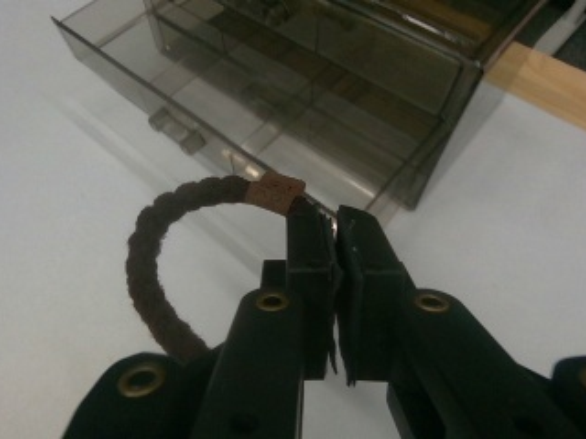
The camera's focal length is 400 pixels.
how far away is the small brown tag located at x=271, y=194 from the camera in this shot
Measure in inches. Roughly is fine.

~4 in

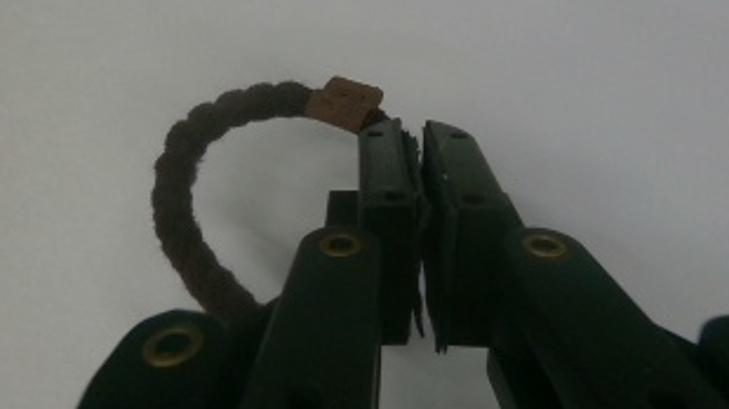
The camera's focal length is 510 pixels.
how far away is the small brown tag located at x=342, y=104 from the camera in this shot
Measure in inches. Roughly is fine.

~4 in

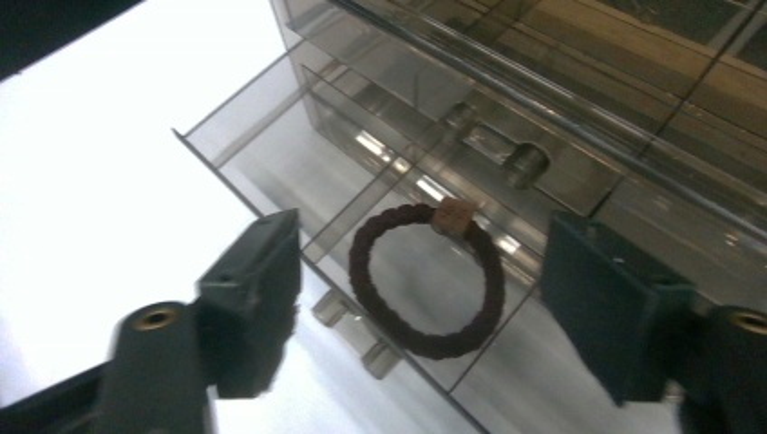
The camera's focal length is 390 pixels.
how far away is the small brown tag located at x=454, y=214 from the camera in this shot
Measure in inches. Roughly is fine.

~6 in

